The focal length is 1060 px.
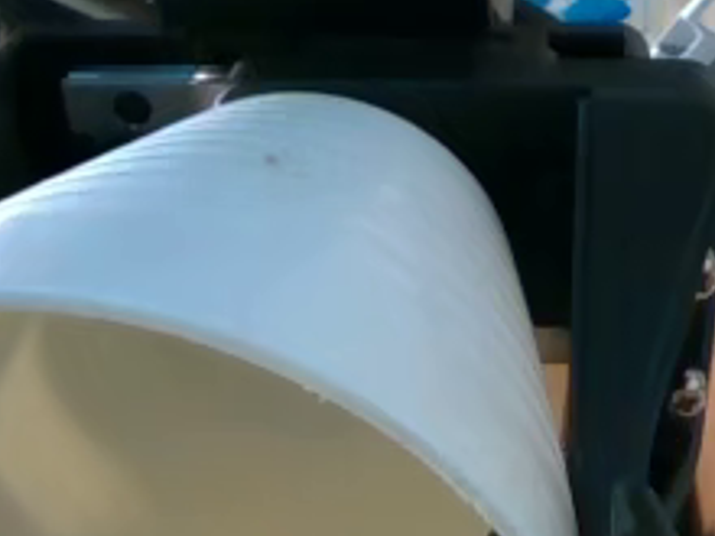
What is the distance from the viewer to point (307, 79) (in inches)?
6.14

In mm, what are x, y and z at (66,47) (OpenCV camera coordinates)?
(-43, -34, 170)

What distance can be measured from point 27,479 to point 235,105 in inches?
2.10

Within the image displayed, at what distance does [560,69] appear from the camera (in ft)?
0.485

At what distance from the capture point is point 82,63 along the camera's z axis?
170 millimetres

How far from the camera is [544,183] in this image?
0.486 feet

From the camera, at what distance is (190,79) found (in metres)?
0.163

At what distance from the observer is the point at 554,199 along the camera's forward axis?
149 millimetres

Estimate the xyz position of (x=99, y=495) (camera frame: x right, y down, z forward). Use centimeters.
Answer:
(-3.0, 2.7, 13.6)

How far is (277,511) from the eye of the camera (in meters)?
0.141

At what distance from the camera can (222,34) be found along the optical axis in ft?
0.574

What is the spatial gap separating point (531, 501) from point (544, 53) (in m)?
0.096

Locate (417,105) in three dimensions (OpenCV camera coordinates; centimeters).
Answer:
(0.9, -2.3, 14.9)

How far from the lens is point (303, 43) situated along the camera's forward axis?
6.70 inches
